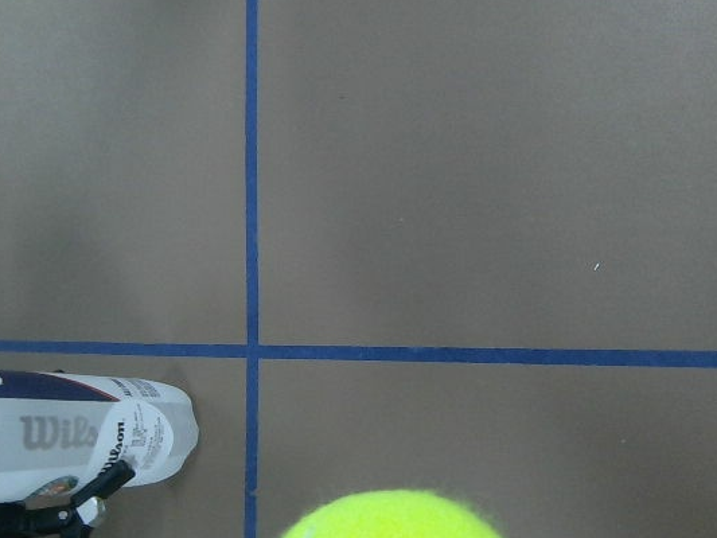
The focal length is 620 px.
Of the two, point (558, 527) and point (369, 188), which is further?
point (369, 188)

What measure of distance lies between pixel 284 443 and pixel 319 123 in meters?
0.24

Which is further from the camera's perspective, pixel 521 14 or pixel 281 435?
pixel 281 435

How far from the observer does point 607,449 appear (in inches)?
15.44

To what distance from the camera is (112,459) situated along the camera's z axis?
0.38 metres

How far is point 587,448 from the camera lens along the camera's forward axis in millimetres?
396

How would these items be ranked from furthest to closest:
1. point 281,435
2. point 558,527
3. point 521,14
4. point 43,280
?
point 43,280, point 281,435, point 521,14, point 558,527

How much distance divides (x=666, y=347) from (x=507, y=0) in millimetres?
255

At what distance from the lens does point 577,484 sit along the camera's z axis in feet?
1.30

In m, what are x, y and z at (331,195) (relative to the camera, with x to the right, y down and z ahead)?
(-0.020, -0.055, 0.467)

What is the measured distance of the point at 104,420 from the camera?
37.6 cm

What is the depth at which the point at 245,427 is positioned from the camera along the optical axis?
47.2 centimetres

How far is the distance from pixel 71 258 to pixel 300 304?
22.6 centimetres

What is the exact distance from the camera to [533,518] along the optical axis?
40.2cm

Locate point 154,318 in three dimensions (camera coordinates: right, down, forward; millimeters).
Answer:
(-170, 41, 509)

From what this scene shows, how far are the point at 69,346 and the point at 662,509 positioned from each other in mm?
471

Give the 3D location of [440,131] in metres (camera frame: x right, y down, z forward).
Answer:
(0.058, -0.098, 0.445)

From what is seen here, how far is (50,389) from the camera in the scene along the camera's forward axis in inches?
13.93

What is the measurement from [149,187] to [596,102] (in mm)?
352

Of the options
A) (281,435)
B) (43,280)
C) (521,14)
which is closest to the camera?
(521,14)

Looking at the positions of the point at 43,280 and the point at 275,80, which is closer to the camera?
the point at 275,80

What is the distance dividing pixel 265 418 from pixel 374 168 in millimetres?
205

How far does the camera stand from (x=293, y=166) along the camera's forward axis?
1.573 feet
